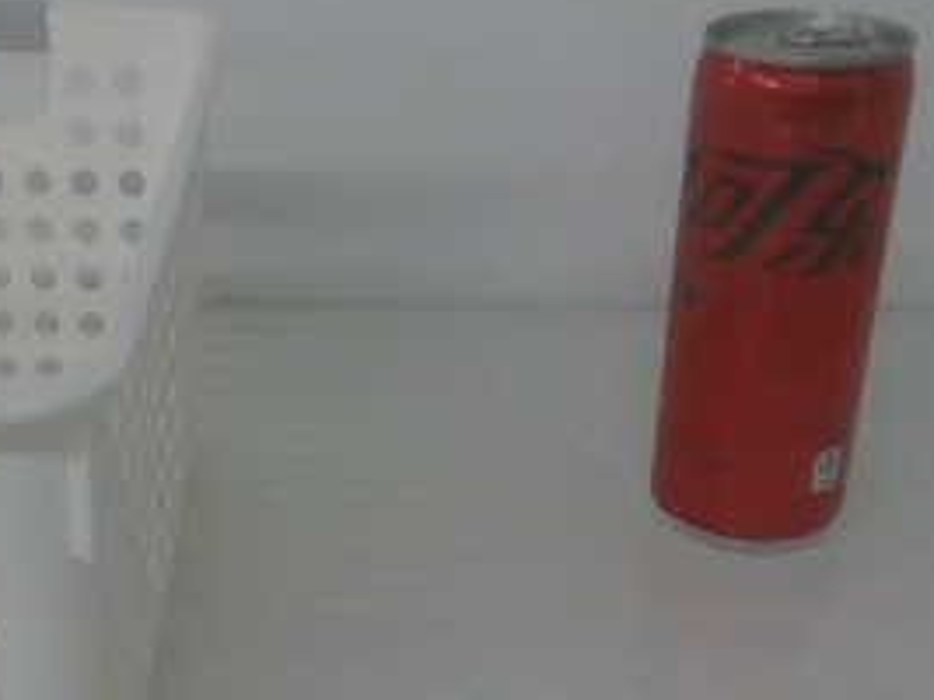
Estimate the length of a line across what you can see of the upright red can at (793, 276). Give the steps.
Physical span ≈ 5.2 cm
Edge pixels: (676, 264), (878, 286)
Span in pixels = √((878 - 676)² + (286 - 264)²) = 203 px
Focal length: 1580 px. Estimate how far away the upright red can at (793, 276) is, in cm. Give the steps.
Depth = focal length × physical span / span in pixels = 1580 × 5.2 / 203 = 40.5 cm
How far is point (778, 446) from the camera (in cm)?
44.3
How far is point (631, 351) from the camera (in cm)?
58.7
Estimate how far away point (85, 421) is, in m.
0.26
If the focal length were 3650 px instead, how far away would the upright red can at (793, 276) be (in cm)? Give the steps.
Depth = focal length × physical span / span in pixels = 3650 × 5.2 / 203 = 93.5 cm
